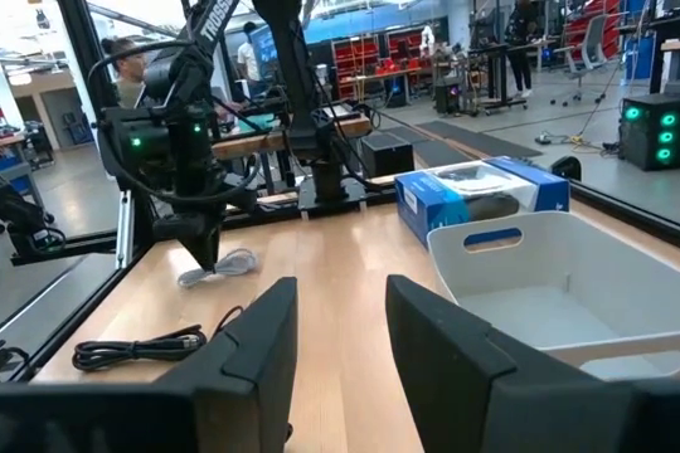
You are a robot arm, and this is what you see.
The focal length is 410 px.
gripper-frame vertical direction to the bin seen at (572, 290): down
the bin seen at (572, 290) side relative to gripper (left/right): right
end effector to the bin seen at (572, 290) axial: 25.6 cm
